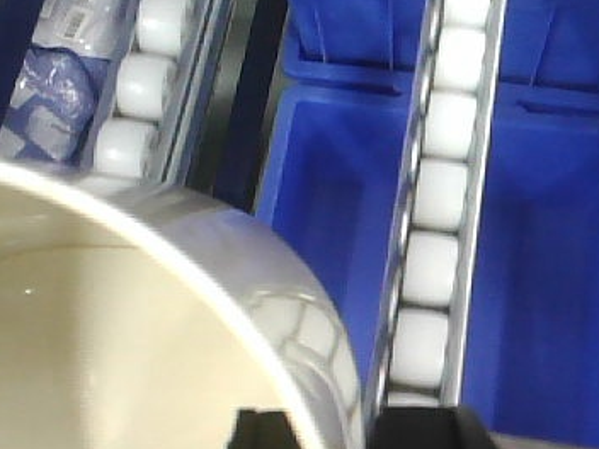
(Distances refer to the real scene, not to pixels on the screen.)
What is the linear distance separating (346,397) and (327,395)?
10mm

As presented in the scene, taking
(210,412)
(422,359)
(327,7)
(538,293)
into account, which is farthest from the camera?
(538,293)

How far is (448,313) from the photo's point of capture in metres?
0.367

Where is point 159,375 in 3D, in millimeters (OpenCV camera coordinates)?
(-27, 30, 168)

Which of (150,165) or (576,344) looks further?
(576,344)

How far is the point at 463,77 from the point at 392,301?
4.53 inches

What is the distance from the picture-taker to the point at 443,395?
350 mm

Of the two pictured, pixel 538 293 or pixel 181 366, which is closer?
pixel 181 366

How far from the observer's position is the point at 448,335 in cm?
35.8

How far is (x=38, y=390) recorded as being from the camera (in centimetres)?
17.1

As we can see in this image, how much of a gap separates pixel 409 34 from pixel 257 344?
687 millimetres

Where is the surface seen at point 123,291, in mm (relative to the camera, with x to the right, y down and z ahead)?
(-35, 13, 170)

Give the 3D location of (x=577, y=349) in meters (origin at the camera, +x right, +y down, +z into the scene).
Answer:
(0.273, 0.123, 0.817)

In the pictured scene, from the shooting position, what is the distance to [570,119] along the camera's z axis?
2.550 ft

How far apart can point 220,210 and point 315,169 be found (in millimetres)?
780

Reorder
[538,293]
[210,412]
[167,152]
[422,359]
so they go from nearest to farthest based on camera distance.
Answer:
[210,412]
[422,359]
[167,152]
[538,293]

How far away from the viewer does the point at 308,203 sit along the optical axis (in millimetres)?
894

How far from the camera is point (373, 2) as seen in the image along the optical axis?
71.1 centimetres

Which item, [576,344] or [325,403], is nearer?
[325,403]

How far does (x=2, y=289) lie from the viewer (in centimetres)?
17.0

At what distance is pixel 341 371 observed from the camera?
0.118 m

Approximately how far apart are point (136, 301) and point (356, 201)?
0.744m

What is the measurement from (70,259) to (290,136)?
25.40 inches
